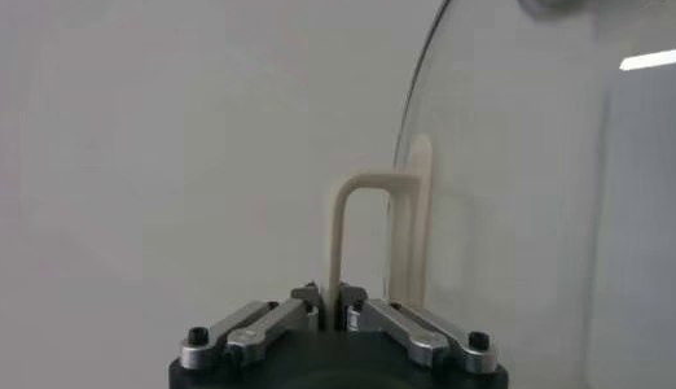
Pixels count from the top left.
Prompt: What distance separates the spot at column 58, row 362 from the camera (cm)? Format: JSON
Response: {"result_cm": 70}

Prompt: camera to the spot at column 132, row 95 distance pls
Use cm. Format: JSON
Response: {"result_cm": 62}

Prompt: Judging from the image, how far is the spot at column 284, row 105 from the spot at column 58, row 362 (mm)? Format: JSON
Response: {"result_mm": 582}

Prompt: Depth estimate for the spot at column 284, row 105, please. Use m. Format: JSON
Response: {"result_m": 0.60}

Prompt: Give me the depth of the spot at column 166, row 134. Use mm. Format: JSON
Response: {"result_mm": 625}

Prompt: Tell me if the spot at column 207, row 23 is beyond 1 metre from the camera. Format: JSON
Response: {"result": false}

